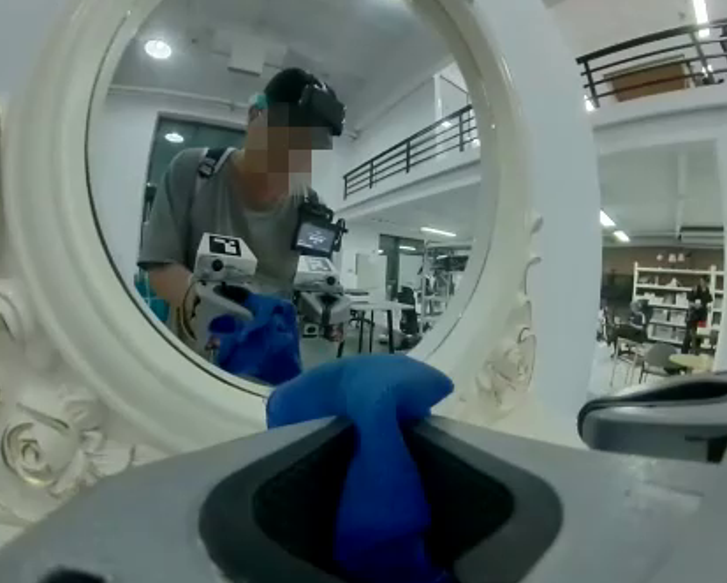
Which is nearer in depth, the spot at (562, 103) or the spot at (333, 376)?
spot at (333, 376)
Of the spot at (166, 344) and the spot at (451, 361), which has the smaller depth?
spot at (166, 344)
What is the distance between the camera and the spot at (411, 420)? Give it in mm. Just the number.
100
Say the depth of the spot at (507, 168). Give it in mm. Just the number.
345
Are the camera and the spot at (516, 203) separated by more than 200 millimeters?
Yes.
